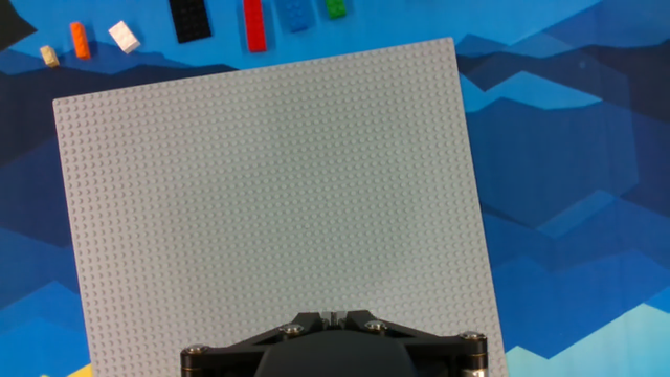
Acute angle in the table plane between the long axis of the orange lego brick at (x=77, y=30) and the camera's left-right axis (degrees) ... 76
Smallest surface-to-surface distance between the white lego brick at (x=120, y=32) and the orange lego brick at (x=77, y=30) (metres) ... 0.025
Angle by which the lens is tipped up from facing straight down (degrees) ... 2
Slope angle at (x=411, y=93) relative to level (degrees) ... 1
